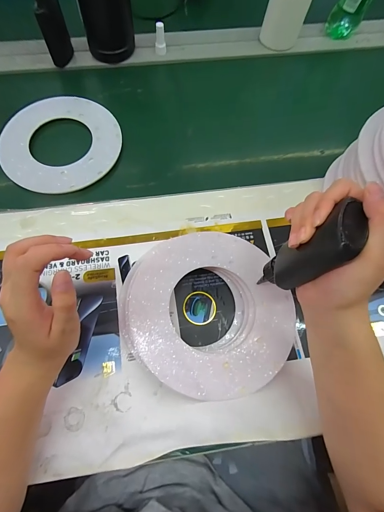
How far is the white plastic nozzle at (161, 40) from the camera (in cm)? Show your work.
Edge pixels: (160, 21), (160, 56)
Physical size ≈ 6.5 cm
Size in the image = 56 - 21 = 35 px
Focal length ≈ 270 px
Distance from the camera = focal length × physical size / size in the image = 270 × 6.5 / 35 = 50.1 cm
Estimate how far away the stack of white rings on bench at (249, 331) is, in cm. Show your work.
Edge pixels: (118, 316), (295, 316)
Physical size ≈ 22.2 cm
Size in the image = 295 - 118 = 177 px
Distance from the camera = focal length × physical size / size in the image = 270 × 22.2 / 177 = 33.9 cm
